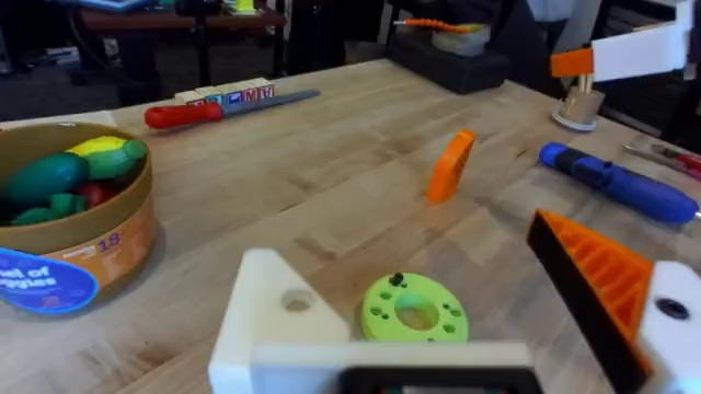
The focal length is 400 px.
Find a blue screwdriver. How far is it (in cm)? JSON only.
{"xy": [619, 185], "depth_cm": 55.2}
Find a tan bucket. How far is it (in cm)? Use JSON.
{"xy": [99, 245], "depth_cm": 27.7}
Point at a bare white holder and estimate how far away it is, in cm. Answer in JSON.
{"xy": [274, 317], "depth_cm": 10.3}
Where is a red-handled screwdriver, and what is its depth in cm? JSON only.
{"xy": [231, 109], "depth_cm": 60.1}
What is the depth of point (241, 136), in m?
0.563
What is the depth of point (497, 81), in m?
0.888
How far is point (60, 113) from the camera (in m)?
2.198
